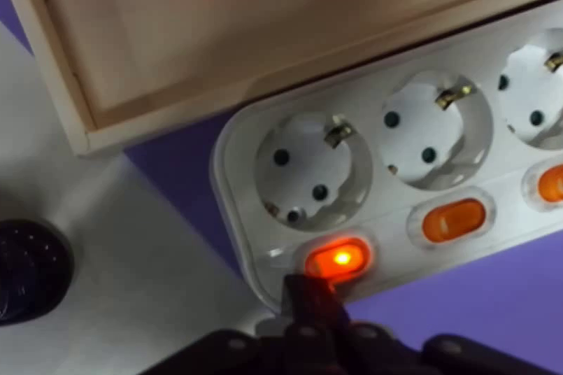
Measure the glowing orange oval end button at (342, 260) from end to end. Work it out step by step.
Actual span ≈ 2.3 cm
Endpoints: (306, 272), (371, 251)
Span in pixels = √((371 − 306)² + (272 − 251)²) = 68 px
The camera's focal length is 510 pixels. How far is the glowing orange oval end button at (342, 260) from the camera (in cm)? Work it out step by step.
Depth = focal length × actual span / span in pixels = 510 × 2.3 / 68 = 17.2 cm
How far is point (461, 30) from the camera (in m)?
0.177
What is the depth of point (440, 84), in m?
0.177
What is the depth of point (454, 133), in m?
0.183
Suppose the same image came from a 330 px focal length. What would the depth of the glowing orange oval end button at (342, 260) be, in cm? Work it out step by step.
Depth = focal length × actual span / span in pixels = 330 × 2.3 / 68 = 11.2 cm
